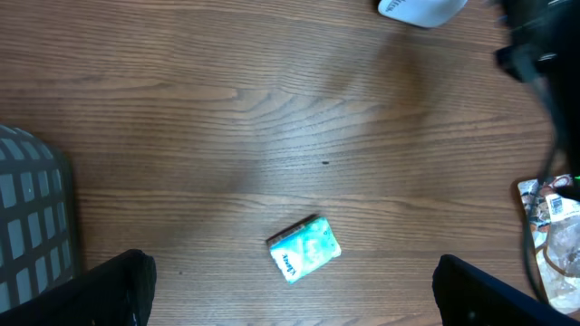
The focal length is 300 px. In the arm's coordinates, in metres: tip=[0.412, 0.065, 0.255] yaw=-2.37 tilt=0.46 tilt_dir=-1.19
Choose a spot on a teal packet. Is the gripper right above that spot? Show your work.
Teal packet: at (304, 247)
Going straight down, the gripper lands at: (250, 183)
Offset right in the picture ≈ 0.061 m
Offset up in the picture ≈ -0.072 m
Picture right, in the arm's axes = (cos(yaw), sin(yaw)) = (cos(-2.37), sin(-2.37)) = (-0.717, -0.697)
Picture up, in the arm's axes = (-sin(yaw), cos(yaw)) = (0.697, -0.717)
Move = offset right · picture right + offset up · picture up = 0.061 · (-0.717, -0.697) + (-0.072) · (0.697, -0.717) = (-0.094, 0.009) m
New position = tip + move = (0.412, 0.065) + (-0.094, 0.009) = (0.318, 0.074) m
Distance to move = √((-0.094)² + 0.009²) = 0.094 m
Lined up (within 0.02 m)? 0.094 ≥ 0.02, so no
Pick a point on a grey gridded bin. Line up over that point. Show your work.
Grey gridded bin: at (39, 253)
Going straight down, the gripper lands at: (250, 183)
Offset right in the picture ≈ -0.171 m
Offset up in the picture ≈ -0.043 m
Picture right, in the arm's axes = (cos(yaw), sin(yaw)) = (cos(-2.37), sin(-2.37)) = (-0.717, -0.697)
Picture up, in the arm's axes = (-sin(yaw), cos(yaw)) = (0.697, -0.717)
Move = offset right · picture right + offset up · picture up = -0.171 · (-0.717, -0.697) + (-0.043) · (0.697, -0.717) = (0.093, 0.150) m
New position = tip + move = (0.412, 0.065) + (0.093, 0.150) = (0.505, 0.215) m
Distance to move = √(0.093² + 0.150²) = 0.176 m
Lined up before the move (within 0.02 m)? 0.176 ≥ 0.02, so no
